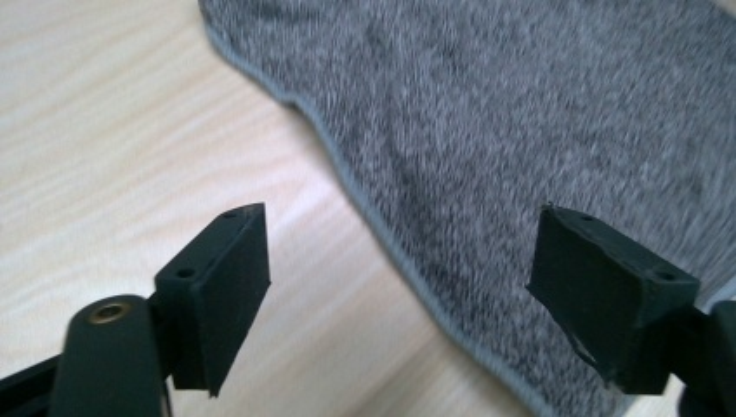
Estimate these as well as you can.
> Report the point-to-point distance between pixel (676, 87) and pixel (334, 268). In cm, please. Reply in plain English.
The distance is about 20.3 cm.
> Now find how far pixel (393, 209) is from pixel (332, 205). In cm, please. Reply in plain English.
It comes to 2.5 cm.
> How far away from the viewer does pixel (332, 205) sit (cm)? Reply in plain English.
Around 15.8 cm.
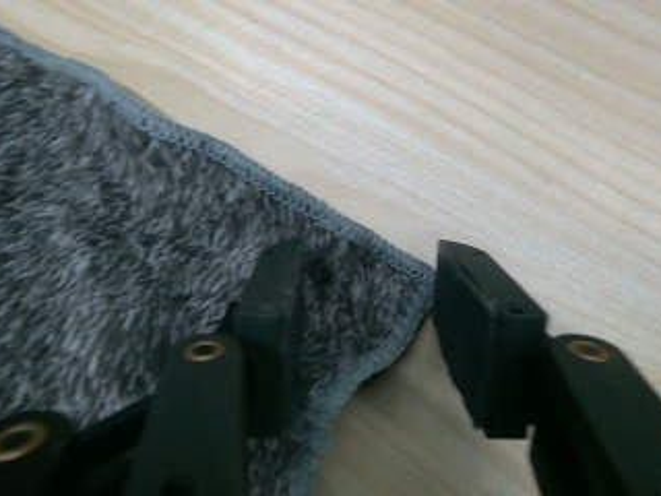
> Report the point-to-point distance between pixel (449, 253) and pixel (236, 193). In cm, please. Reply in plain English.
The distance is about 4.8 cm.
> Now find how far pixel (42, 383) is from pixel (459, 370). In cm, please. Reply in plain English.
It comes to 8.2 cm.
> How far away from the viewer does pixel (459, 370) sit (cm)? Reply in plain English.
Around 8.0 cm.
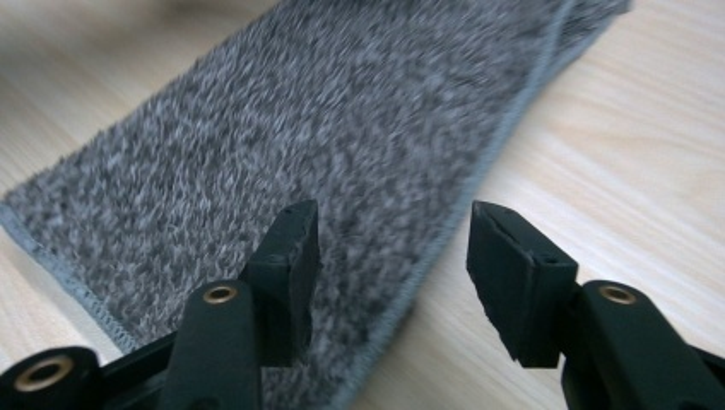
> Report the point-to-point distance between pixel (505, 130) and pixel (139, 154). In cm, please. Reply in plain English.
The distance is about 15.3 cm.
> Now find how far pixel (335, 127) is from pixel (495, 99). In cm, please. Reply in plain English.
It comes to 7.3 cm.
> How far away from the viewer does pixel (335, 127) sit (cm)? Reply in plain English.
Around 16.0 cm.
